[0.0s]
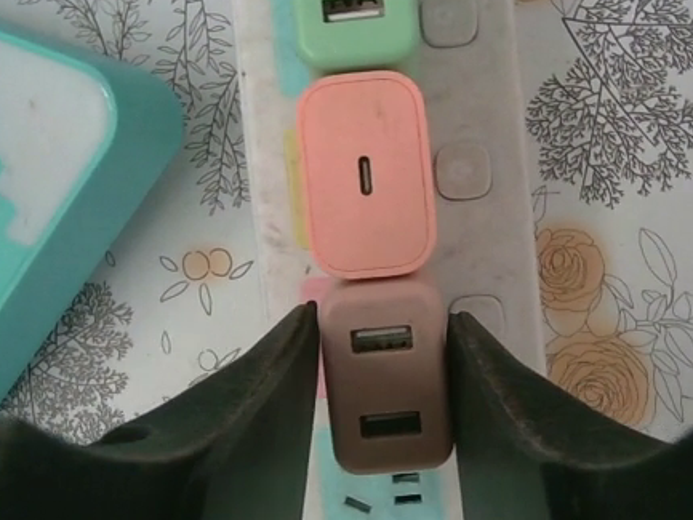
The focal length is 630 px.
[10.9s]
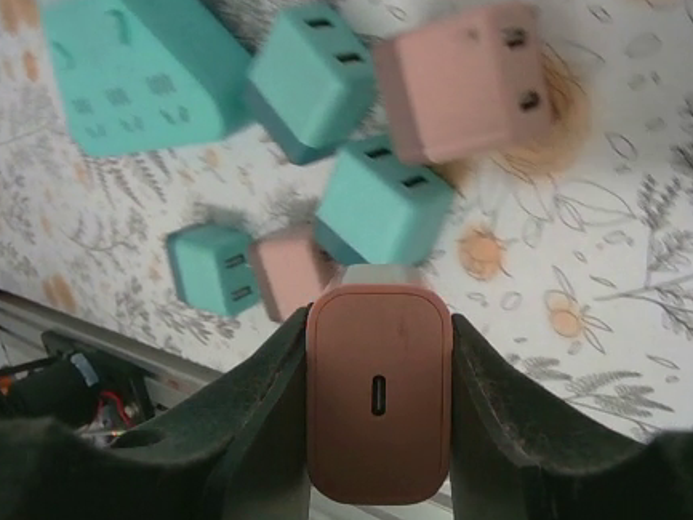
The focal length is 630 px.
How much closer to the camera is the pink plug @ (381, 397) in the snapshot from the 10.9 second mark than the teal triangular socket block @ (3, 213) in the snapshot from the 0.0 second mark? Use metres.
0.045 m.
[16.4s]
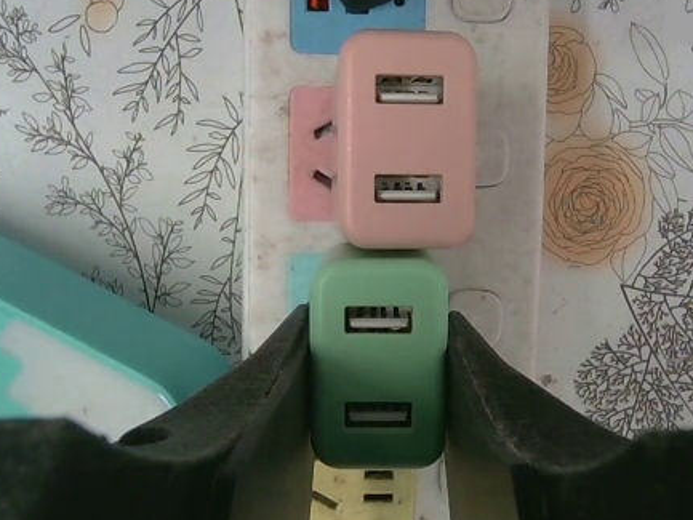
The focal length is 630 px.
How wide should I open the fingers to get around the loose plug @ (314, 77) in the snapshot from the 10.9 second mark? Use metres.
About 0.046 m.
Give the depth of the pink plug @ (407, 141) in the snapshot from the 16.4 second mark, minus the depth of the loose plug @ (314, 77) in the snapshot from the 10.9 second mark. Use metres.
-0.104 m.
